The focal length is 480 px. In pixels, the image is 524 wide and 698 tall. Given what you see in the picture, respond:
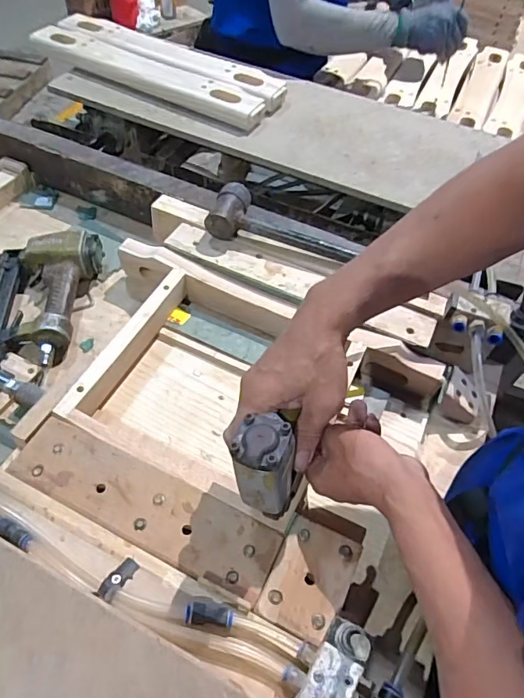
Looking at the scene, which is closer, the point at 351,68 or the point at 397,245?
the point at 397,245

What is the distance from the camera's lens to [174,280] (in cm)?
67.8

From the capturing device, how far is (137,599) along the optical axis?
0.40 metres

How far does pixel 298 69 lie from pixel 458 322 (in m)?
0.77

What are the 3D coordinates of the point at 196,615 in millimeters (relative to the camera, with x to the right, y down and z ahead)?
(-57, 226, 389)

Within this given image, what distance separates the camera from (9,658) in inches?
12.04

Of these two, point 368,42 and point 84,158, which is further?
point 368,42

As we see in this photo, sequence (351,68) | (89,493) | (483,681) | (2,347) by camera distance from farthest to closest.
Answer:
(351,68)
(2,347)
(89,493)
(483,681)

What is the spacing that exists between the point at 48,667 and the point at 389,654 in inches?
13.10

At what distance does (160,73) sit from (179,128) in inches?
5.38

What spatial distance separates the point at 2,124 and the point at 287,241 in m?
0.58

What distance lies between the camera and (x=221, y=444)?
0.58 m

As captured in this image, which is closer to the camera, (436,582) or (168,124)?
(436,582)

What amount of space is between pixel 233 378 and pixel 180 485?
193 mm

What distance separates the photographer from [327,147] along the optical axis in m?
0.83

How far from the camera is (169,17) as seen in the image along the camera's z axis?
2206mm

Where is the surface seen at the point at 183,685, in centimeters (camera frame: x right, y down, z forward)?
(-5.3, 22.7, 30.6)

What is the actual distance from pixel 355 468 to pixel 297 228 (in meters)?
0.42

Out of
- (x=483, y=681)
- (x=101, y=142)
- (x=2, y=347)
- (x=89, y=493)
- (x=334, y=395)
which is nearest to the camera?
(x=483, y=681)

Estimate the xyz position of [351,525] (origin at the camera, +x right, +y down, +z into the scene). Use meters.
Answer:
(0.098, 0.200, 0.533)

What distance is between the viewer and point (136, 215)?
0.86 metres

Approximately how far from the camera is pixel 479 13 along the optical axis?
4.273ft

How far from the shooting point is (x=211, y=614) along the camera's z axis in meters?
0.39
